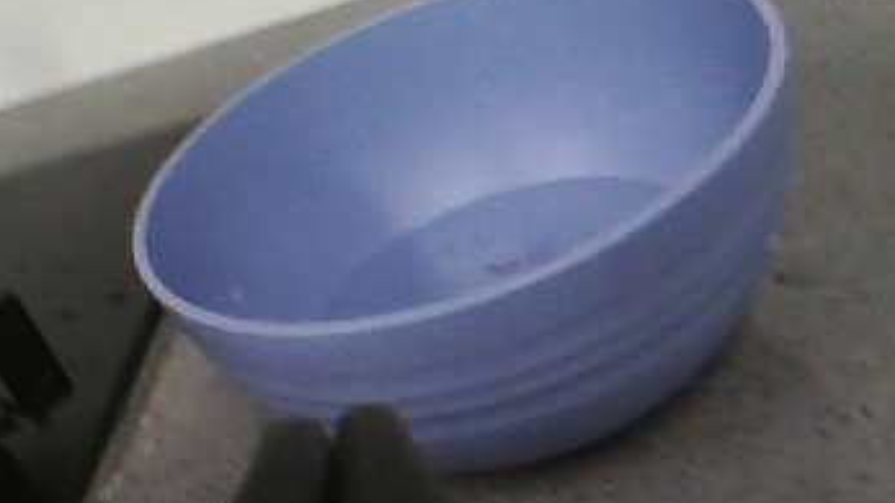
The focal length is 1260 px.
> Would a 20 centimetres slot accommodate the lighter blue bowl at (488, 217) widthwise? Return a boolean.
true
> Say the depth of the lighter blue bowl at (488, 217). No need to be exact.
35 centimetres
